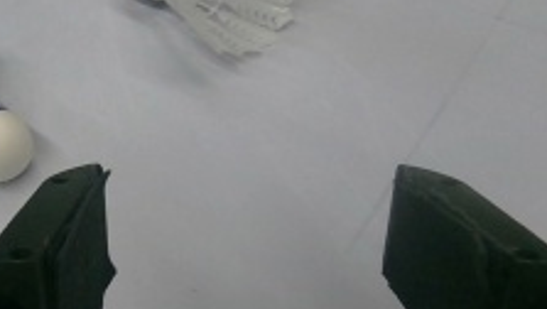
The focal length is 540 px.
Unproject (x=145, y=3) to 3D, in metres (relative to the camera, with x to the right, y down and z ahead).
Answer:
(-0.062, -0.072, 0.255)

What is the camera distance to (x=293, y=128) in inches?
8.05

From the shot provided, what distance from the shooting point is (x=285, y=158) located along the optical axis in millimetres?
195

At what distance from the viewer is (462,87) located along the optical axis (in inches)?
8.64

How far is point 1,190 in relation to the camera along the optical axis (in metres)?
0.184

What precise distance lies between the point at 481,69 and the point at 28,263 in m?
0.203

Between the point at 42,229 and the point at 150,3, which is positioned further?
the point at 150,3

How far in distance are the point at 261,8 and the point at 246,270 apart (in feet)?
0.424

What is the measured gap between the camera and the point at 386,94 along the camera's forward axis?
0.710 feet

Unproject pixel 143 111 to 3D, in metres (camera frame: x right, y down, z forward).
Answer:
(-0.052, -0.017, 0.209)

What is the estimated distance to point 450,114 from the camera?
0.210 metres

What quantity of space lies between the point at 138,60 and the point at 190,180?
71mm

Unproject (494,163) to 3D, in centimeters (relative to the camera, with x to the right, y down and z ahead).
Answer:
(7.6, 0.3, 19.6)

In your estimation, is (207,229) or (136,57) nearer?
(207,229)

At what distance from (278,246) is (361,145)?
0.172ft

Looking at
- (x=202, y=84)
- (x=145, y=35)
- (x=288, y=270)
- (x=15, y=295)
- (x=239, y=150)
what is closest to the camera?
(x=15, y=295)

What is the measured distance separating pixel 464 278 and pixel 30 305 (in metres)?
0.062

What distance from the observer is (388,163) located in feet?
0.640

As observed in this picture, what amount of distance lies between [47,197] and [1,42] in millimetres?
188

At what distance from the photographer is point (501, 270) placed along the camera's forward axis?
2.95 inches

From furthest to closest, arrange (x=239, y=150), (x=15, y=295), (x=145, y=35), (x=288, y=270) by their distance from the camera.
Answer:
(x=145, y=35) → (x=239, y=150) → (x=288, y=270) → (x=15, y=295)

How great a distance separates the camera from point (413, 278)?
0.312ft

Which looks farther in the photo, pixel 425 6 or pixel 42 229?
pixel 425 6
